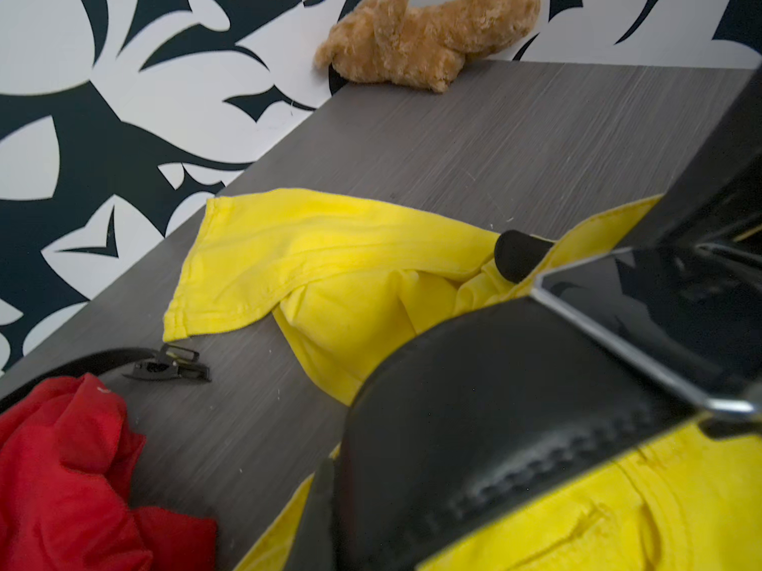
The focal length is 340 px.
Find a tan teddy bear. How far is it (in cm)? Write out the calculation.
Position in the image: (390, 42)
Edge pixels: (319, 46), (508, 46)
Size in pixels = 508 - 319 = 189 px
Actual size ~ 28.1 cm
Depth = focal length * actual size / size in pixels = 340 * 28.1 / 189 = 50.6 cm
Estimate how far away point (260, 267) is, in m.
0.333
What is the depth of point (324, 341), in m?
0.261
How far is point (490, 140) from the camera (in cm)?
40.6
